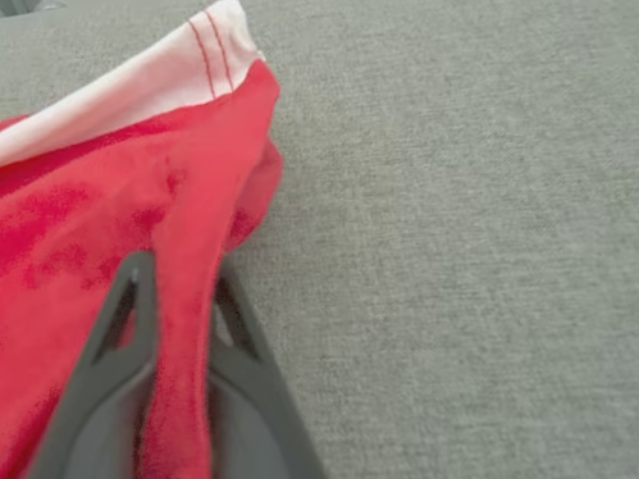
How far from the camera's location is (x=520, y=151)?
202 mm

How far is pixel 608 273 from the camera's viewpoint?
0.170 m

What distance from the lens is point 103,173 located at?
151mm

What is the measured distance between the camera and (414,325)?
0.159 meters

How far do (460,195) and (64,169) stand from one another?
0.108 metres

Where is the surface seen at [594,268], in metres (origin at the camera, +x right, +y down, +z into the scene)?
(0.063, 0.007, 0.171)

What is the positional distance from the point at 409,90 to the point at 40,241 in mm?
137

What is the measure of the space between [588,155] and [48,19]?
0.237m

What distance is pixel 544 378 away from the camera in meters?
0.150

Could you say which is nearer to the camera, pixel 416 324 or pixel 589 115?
pixel 416 324

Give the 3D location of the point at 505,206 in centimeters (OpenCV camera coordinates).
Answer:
(4.7, -0.9, 18.6)

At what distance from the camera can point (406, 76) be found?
23.2 centimetres

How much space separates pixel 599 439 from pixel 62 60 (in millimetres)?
227

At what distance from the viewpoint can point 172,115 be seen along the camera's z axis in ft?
0.564

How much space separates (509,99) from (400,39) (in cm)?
5.3

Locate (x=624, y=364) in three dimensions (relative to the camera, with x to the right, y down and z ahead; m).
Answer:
(0.062, 0.026, 0.153)

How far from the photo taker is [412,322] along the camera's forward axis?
15.9 cm

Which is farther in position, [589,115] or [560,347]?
[589,115]

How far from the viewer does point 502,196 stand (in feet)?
0.618
